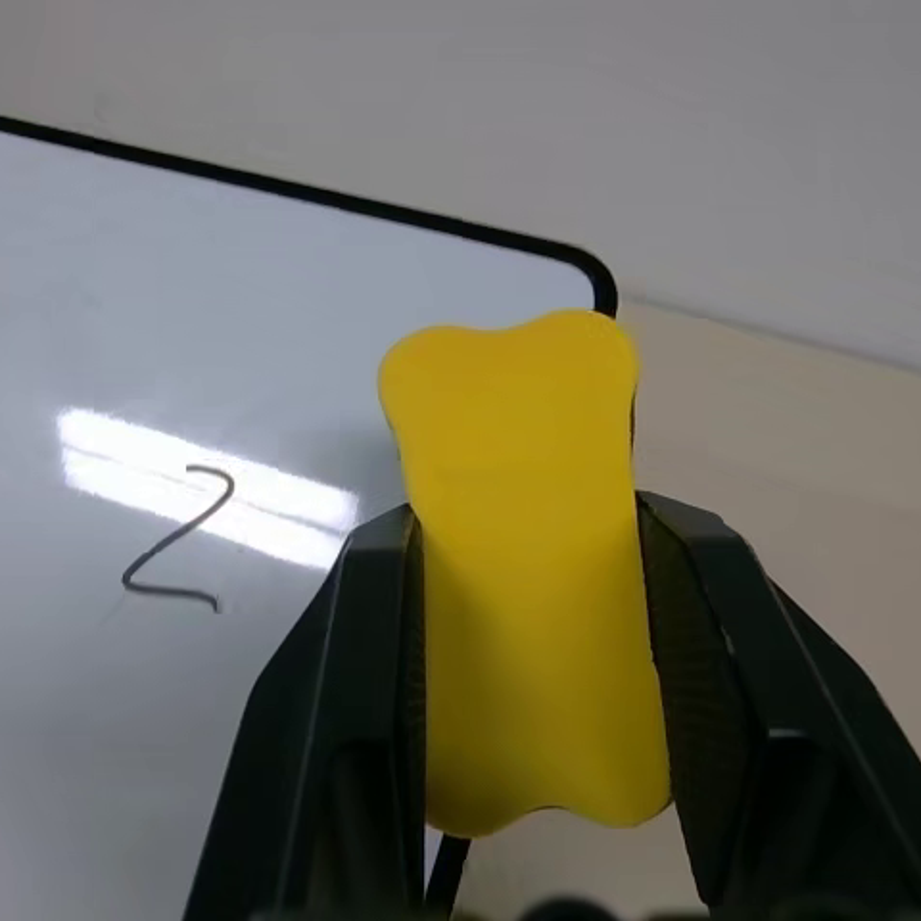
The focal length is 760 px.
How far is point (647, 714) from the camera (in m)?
0.088
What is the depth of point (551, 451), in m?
0.098
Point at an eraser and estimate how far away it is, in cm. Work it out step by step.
Location: (524, 576)
Opposite edges: (504, 329), (542, 809)
Span in pixels = √((542 − 504)² + (809 − 329)²) = 482 px
True span ≈ 6.2 cm
Depth = focal length × true span ÷ span in pixels = 760 × 6.2 ÷ 482 = 9.8 cm
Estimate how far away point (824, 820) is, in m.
0.063
